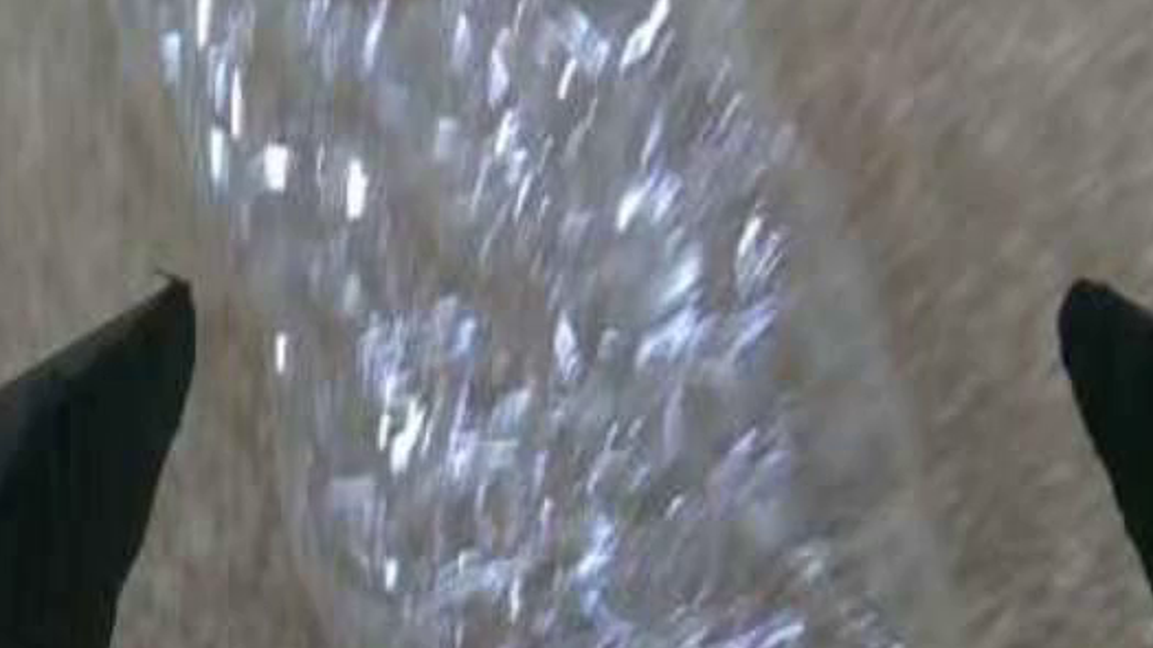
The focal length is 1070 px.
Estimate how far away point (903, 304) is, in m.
0.178
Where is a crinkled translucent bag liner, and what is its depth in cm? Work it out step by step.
Location: (598, 477)
Edges: (271, 364), (813, 184)
Apparent size = sqrt((813 - 271)**2 + (364 - 184)**2) = 571 px
Physical size ~ 9.2 cm
Depth = focal length * physical size / apparent size = 1070 * 9.2 / 571 = 17.2 cm
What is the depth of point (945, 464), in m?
0.177
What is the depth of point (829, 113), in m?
0.179
